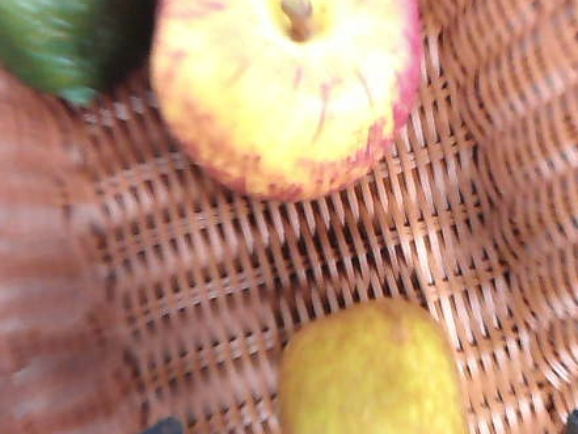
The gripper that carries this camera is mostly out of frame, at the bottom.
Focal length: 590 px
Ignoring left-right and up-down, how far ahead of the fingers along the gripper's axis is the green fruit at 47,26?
67 millimeters or so.
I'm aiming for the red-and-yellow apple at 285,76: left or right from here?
Left, judging by the image.
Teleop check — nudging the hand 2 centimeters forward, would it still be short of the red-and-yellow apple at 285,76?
Yep.
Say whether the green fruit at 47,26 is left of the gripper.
Yep.
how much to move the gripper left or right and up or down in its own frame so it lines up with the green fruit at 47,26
It's 88 millimeters to the left and 80 millimeters up in the gripper's frame.
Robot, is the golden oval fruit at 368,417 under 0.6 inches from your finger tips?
Nope.
